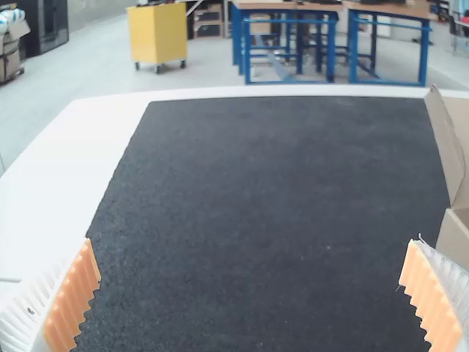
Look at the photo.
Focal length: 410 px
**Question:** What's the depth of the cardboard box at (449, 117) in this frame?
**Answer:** 12.2 inches

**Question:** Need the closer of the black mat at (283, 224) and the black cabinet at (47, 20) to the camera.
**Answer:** the black mat

